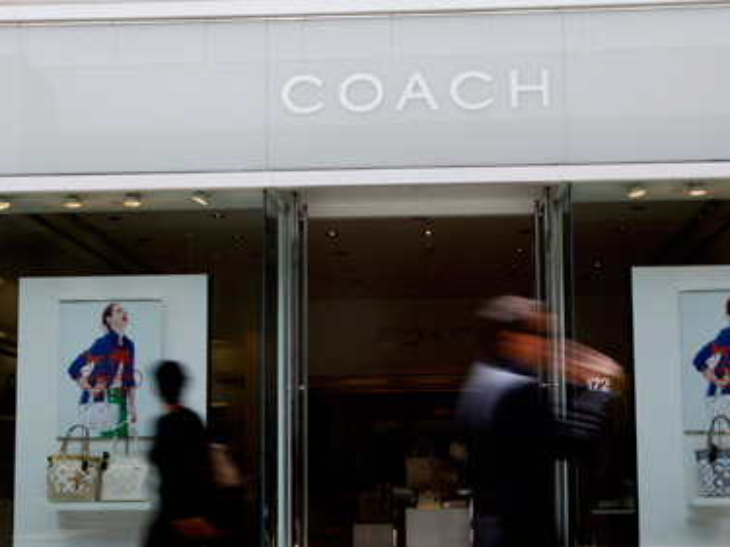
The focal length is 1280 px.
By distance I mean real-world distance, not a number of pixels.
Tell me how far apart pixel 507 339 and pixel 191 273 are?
2101 mm

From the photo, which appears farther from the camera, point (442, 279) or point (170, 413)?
point (442, 279)

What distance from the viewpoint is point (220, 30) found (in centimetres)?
628

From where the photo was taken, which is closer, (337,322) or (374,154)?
(374,154)

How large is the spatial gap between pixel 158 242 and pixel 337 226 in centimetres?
152

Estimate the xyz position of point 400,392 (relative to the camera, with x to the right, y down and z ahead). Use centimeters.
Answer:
(42, 143, 1549)

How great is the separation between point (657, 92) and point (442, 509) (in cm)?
536

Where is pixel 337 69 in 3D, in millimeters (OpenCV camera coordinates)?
(-131, -986, 6202)

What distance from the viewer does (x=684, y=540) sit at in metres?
6.02

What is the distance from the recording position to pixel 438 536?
408 inches

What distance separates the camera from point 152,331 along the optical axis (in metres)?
6.35

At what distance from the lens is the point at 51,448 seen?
20.6 feet

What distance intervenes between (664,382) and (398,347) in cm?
879

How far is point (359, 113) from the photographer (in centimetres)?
615

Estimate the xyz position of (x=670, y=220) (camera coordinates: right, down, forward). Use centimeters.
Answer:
(147, -25, 614)

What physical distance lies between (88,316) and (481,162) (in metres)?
2.08

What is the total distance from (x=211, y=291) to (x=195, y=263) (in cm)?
16

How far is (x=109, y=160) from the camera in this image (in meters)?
6.24

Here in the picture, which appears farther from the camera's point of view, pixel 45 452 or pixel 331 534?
pixel 331 534

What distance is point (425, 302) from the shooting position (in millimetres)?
14275

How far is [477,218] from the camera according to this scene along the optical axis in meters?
7.14
